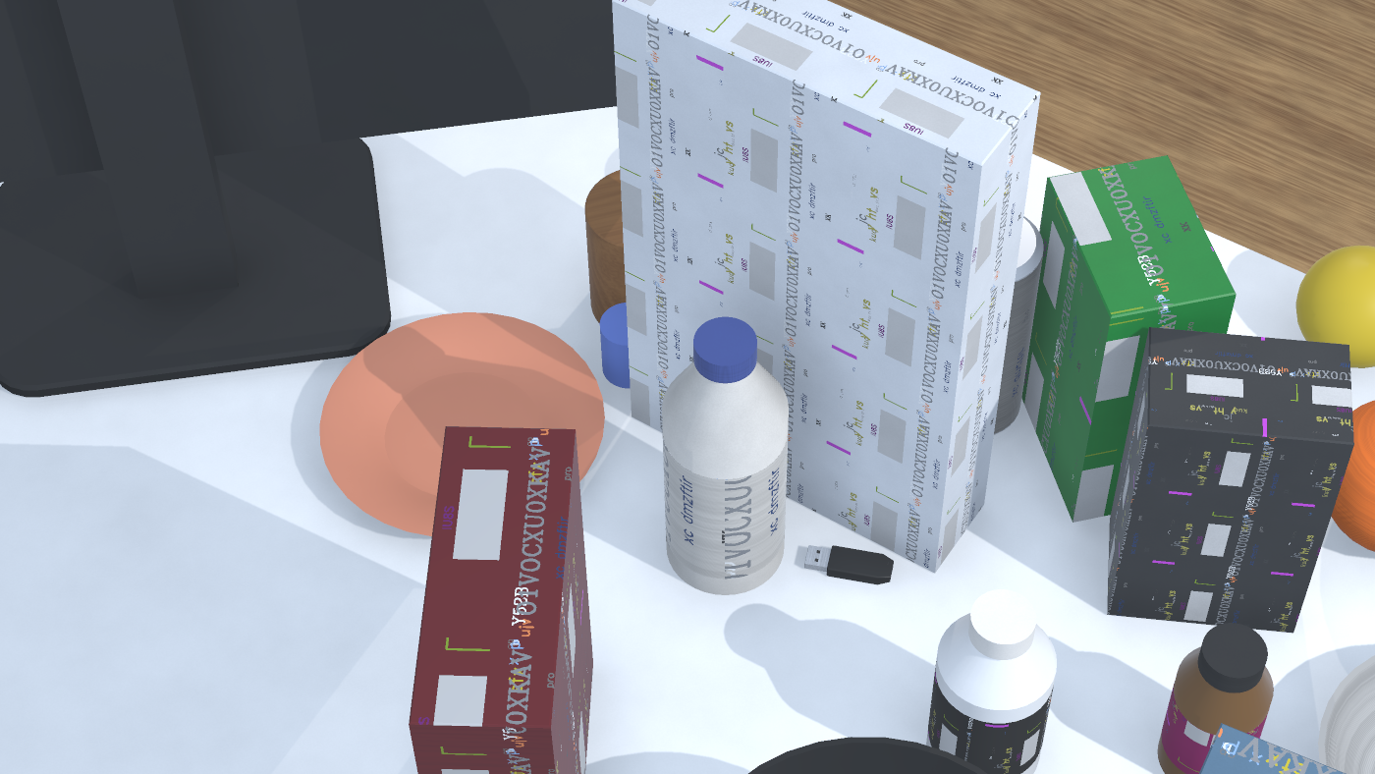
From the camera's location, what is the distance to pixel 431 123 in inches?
54.24

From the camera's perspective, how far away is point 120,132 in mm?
1309

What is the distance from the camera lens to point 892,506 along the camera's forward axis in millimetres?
1280

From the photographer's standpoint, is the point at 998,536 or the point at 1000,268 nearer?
the point at 1000,268

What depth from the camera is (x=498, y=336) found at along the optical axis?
4.551 ft

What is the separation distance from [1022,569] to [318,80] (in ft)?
1.482

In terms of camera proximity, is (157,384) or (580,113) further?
(580,113)

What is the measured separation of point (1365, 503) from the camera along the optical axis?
126.0 centimetres

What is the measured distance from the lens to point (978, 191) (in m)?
1.075

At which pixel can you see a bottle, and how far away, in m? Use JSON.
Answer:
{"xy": [993, 686], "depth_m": 1.152}

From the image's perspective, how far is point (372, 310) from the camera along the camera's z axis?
1403 millimetres

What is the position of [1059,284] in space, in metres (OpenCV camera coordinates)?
(0.186, -0.051, 1.261)

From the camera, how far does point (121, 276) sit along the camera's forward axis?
4.662 feet

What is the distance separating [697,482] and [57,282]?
0.423m

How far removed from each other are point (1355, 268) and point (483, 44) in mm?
479

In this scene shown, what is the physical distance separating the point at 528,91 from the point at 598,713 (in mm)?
347

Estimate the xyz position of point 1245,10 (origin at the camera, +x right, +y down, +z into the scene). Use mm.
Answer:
(568, -383, 2563)

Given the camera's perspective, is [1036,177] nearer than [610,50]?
No
